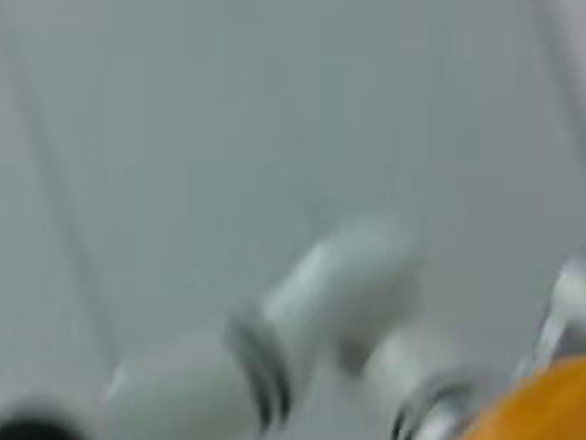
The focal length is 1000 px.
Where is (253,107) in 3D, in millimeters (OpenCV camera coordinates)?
(-47, -134, 1196)

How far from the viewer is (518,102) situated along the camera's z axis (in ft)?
3.96

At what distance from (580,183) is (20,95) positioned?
2.194 ft

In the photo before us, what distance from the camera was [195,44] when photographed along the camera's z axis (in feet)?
3.90

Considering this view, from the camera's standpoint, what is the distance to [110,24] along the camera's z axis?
1183 mm

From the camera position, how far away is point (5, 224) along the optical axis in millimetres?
1191

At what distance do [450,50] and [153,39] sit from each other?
34.9 cm

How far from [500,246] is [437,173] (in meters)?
0.12

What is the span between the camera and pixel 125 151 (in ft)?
3.91

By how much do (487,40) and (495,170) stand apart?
0.15 metres

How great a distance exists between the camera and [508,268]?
1.22 metres

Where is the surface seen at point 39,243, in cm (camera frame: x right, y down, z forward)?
(-30.6, 2.8, 119.3)

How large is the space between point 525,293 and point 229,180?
1.235 ft

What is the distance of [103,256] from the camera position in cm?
119.8

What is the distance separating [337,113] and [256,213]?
152 mm

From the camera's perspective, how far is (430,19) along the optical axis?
1.20m

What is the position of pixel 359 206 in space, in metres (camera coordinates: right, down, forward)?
(0.079, -0.016, 1.208)

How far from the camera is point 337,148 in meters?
1.20
